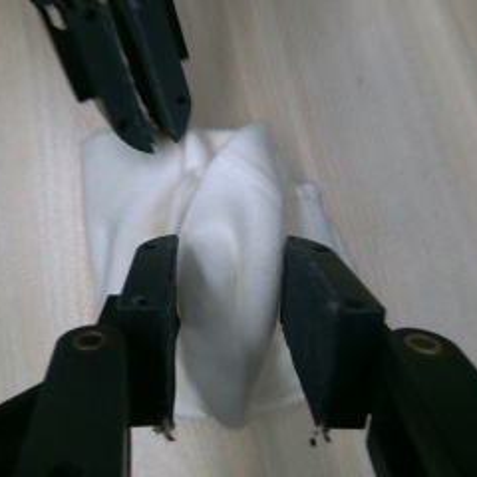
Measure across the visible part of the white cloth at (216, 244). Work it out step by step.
True size: about 7.8 cm
Endpoints: (212, 131), (224, 421)
Apparent size = sqrt((224 - 212)^2 + (421 - 131)^2) = 290 px
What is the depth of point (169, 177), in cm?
12.0
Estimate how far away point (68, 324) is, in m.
0.149
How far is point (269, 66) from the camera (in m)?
0.156
